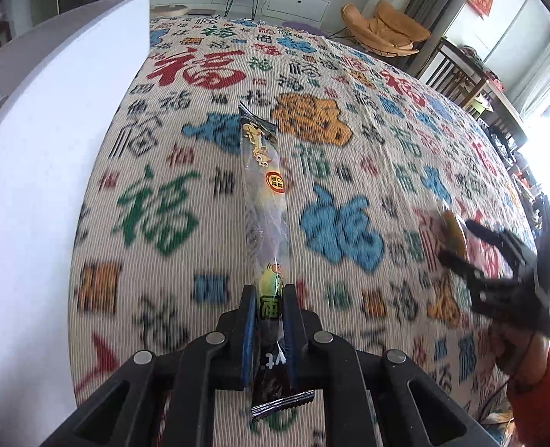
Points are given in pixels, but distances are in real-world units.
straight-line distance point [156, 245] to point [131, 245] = 0.7 in
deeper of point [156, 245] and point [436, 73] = point [436, 73]
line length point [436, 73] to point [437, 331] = 99.4 in
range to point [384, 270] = 6.8 in
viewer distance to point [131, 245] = 5.2 in
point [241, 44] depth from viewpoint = 11.1 in
